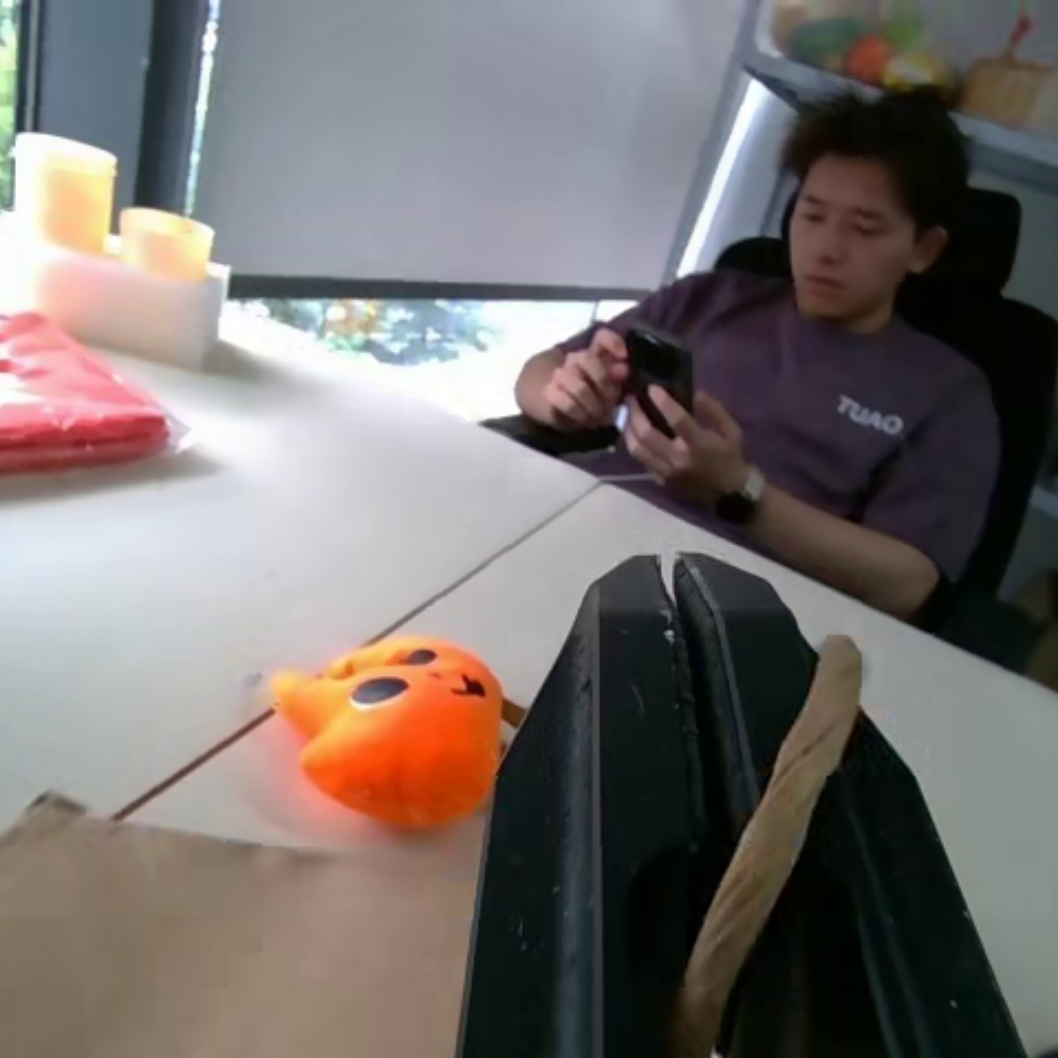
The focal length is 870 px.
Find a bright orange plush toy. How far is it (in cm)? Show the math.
Location: (400, 717)
Edges: (303, 767), (501, 704)
Apparent size = √((501 − 303)² + (767 − 704)²) = 208 px
Physical size ≈ 7.3 cm
Depth = focal length × physical size ÷ apparent size = 870 × 7.3 ÷ 208 = 30.5 cm
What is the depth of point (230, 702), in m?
0.33
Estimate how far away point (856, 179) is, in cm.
100.3
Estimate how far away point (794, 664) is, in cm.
7.0
